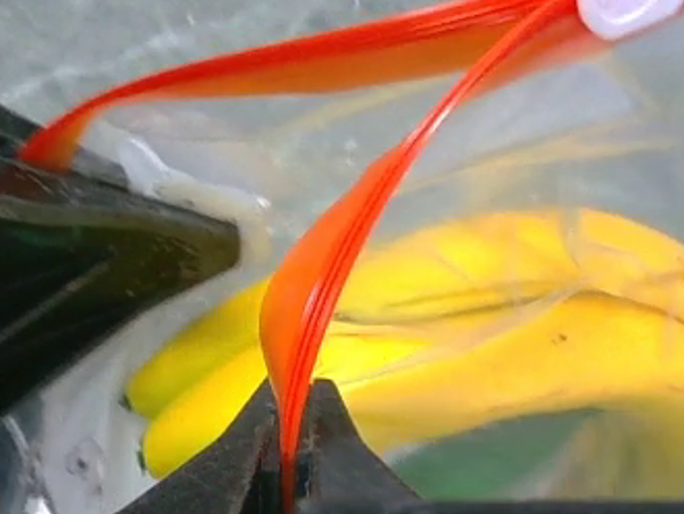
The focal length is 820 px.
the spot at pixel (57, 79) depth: 48.0cm.
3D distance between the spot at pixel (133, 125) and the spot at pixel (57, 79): 33.7cm.
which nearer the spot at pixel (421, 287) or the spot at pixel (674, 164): The spot at pixel (421, 287).
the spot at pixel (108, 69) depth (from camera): 47.5cm.
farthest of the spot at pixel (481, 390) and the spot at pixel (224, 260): The spot at pixel (224, 260).
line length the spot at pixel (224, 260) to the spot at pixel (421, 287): 5.2cm.
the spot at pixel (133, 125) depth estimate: 17.6cm.
